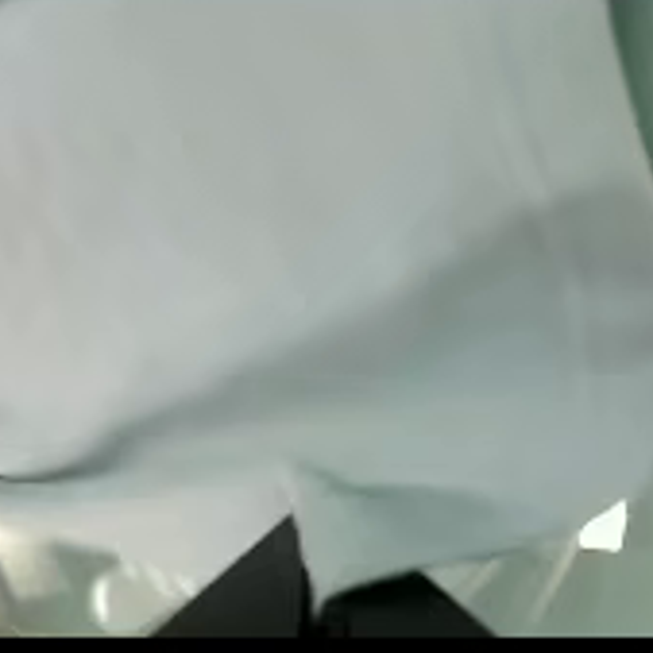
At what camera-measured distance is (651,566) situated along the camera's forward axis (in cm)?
18.9

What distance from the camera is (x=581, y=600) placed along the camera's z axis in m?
0.207

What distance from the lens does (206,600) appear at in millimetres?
140

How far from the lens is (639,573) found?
192 mm

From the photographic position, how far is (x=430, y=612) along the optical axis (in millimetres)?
137
